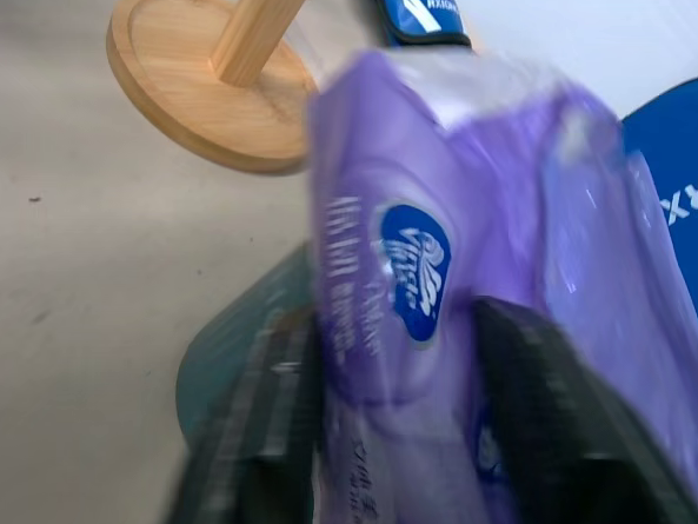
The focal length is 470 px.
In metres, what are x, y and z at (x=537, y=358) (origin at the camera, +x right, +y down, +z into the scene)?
(0.030, 0.015, 0.072)

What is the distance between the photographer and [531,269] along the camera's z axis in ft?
0.37

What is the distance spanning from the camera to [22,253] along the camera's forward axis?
0.16m

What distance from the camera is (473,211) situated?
0.10m

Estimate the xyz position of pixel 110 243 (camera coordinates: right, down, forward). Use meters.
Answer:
(-0.093, -0.007, 0.181)

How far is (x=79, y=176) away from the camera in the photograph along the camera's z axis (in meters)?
0.19

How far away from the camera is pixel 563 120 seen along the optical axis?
0.433 feet

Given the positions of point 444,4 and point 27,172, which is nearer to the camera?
point 27,172

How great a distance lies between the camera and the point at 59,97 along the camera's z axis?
201mm

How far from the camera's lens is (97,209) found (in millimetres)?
185

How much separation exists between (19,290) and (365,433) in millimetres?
137

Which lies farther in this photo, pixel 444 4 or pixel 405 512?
pixel 444 4

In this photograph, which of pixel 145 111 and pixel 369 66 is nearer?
pixel 369 66

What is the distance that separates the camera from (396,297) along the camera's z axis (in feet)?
0.27

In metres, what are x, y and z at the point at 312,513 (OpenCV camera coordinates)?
(-0.005, 0.038, 0.070)

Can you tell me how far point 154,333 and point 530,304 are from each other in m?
0.13

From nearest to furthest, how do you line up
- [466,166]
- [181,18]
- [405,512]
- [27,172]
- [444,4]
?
[405,512], [466,166], [27,172], [181,18], [444,4]

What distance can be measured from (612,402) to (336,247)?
0.05m

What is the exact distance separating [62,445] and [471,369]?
0.13m

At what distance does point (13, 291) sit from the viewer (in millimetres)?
153

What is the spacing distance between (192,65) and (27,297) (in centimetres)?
14.4

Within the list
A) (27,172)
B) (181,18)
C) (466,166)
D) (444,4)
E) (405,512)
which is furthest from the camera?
(444,4)

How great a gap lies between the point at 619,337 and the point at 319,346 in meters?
0.10
